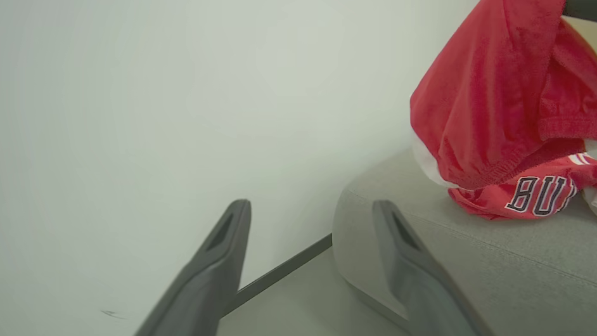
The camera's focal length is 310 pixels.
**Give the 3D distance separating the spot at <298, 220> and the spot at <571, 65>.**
73.8 cm

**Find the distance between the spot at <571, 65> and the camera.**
20.7 cm

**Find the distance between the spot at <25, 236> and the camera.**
51.9 cm

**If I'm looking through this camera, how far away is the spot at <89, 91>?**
52.9 cm

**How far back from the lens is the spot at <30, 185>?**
50.9 cm

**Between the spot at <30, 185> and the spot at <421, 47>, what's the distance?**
109.5 cm

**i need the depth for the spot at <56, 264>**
55.4 cm

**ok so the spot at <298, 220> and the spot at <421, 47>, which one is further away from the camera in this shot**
the spot at <421, 47>

